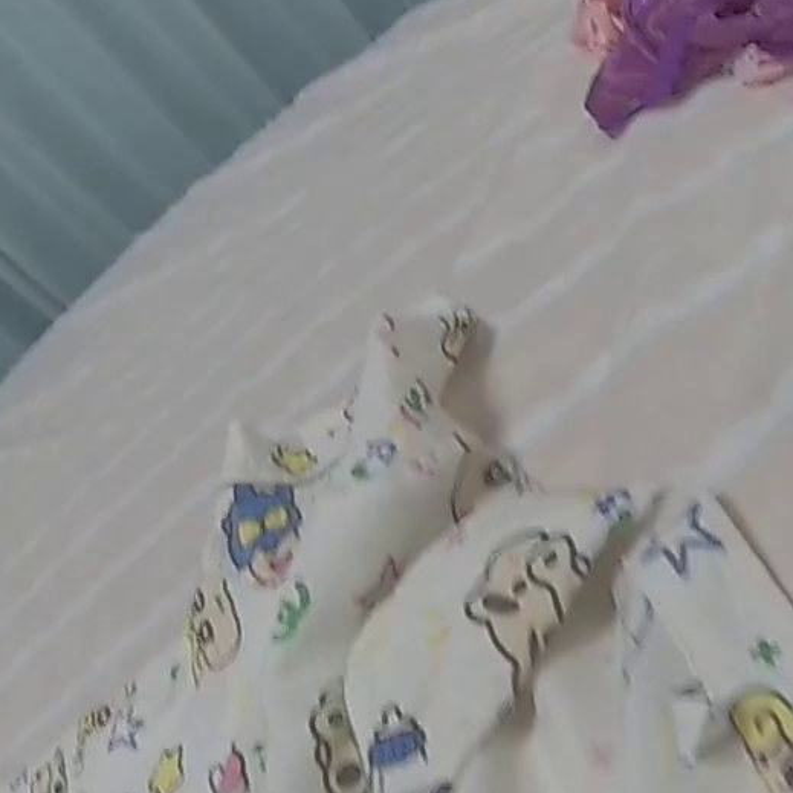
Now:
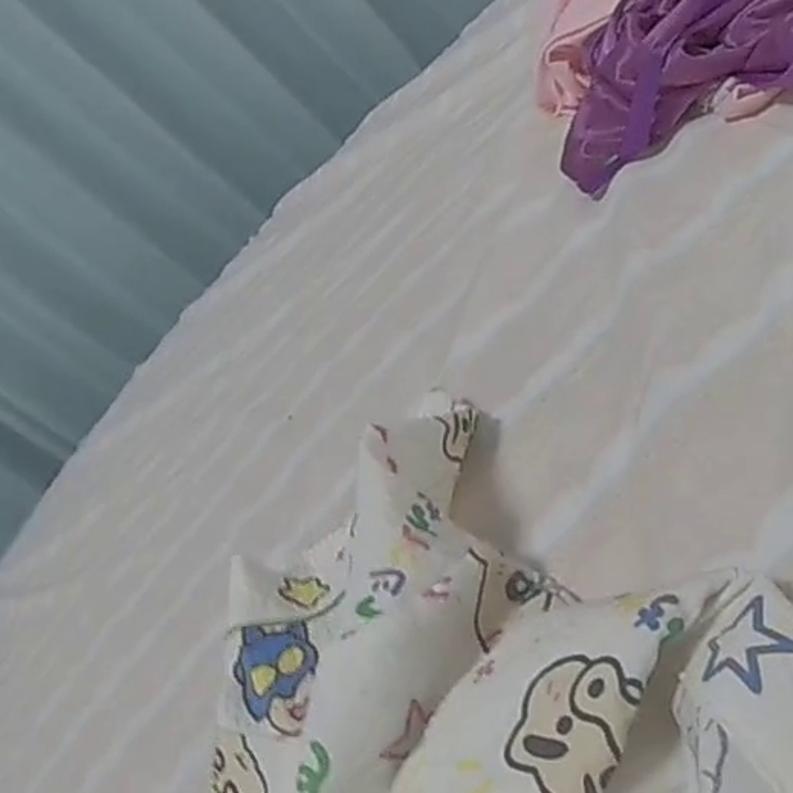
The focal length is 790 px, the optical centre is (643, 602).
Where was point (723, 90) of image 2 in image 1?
[744, 57]
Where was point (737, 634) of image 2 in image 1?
[674, 530]
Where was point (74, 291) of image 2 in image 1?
[83, 152]
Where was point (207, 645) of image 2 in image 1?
[194, 500]
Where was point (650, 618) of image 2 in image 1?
[604, 507]
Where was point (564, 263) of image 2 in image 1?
[574, 194]
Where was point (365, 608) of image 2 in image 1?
[359, 471]
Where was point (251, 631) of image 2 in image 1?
[242, 489]
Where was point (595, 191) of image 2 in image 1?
[612, 132]
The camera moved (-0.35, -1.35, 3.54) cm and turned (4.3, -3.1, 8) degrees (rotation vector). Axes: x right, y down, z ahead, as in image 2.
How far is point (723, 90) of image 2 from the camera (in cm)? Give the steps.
Same point in image 1: (744, 57)
Lens distortion: too large to triangulate
Depth ≈ 35.5 cm
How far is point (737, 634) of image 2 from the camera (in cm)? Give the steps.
Same point in image 1: (674, 530)
Lens distortion: small
Without the rotation = (674, 530) rotated by (-4.3, 3.1, -8) degrees = (710, 583)
Parallax in y = 583 − 634 = -51 px
Pixels from centre = 583 − 602 = -19 px
Depth = (focal length × move down − pixels from centre × move ahead) ÷ parallax = (790 × (-1.35) − (-19) × 3.54) ÷ (-51) = (-1066.5 − (-67.26)) ÷ (-51) = -999.24 ÷ (-51) = 19.6 cm
